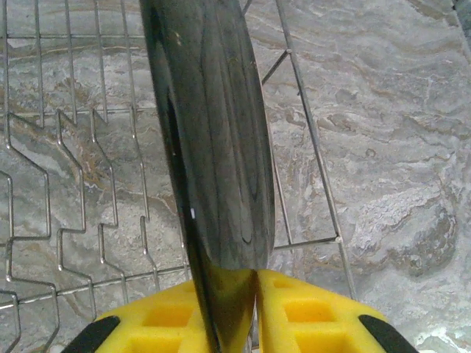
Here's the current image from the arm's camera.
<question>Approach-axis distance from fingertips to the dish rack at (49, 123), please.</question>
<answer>0.197 m.</answer>
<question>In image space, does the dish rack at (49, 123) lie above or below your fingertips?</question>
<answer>Above.</answer>
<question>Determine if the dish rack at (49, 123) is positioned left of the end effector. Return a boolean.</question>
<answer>True</answer>
